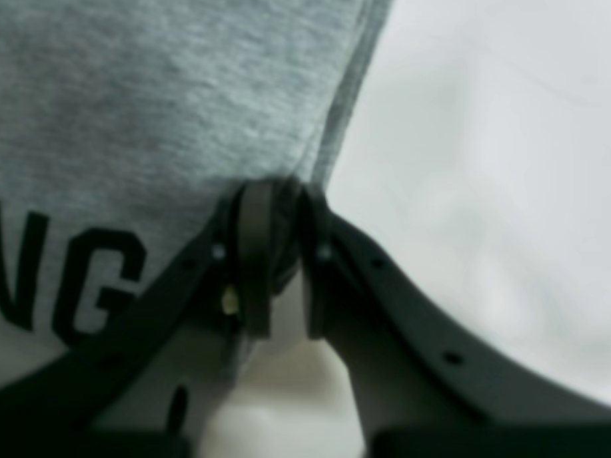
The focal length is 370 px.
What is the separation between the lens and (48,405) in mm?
47

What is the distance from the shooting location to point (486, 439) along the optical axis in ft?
0.131

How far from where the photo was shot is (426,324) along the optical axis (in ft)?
0.212

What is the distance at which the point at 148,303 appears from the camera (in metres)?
0.069

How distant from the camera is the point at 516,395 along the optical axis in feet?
0.171

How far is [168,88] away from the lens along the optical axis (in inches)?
4.04
